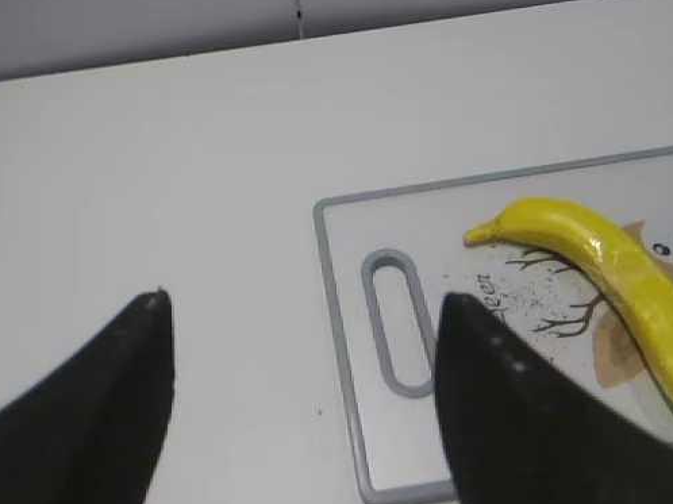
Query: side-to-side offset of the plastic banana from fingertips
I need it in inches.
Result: Right: 7.2 in.
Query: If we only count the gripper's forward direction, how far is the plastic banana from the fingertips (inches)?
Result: Around 12.4 in.
